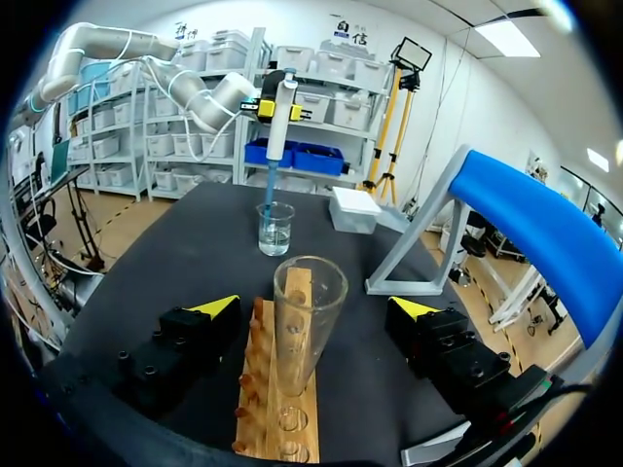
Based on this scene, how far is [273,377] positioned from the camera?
12.2 centimetres

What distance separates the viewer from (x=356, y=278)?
35.8cm

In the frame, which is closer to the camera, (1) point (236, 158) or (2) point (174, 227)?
(2) point (174, 227)

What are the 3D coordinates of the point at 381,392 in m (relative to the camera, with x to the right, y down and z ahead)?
(0.079, 0.200, 0.179)

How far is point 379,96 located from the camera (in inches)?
62.81

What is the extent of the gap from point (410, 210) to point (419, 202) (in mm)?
192

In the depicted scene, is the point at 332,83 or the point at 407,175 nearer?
the point at 332,83

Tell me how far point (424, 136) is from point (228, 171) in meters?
2.263

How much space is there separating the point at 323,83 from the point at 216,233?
1.767 meters

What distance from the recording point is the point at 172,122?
1774 mm

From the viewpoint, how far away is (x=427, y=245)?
6.863 feet

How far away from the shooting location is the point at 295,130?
2040mm

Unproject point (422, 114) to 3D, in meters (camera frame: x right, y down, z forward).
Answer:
(1.255, -1.326, 1.903)

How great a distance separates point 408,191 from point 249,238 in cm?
242.2

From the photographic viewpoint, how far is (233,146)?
69.83 inches

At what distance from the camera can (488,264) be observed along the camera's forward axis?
155.0 centimetres

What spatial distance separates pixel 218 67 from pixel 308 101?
0.897 metres

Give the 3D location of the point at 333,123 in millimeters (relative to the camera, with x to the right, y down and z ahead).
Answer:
(143, -850, 1520)

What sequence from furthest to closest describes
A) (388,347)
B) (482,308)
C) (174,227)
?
(482,308), (174,227), (388,347)

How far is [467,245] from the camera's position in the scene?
147.8 cm

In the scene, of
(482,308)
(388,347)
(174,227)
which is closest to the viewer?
(388,347)

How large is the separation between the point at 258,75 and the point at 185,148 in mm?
963

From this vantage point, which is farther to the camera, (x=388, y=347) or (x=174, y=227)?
(x=174, y=227)
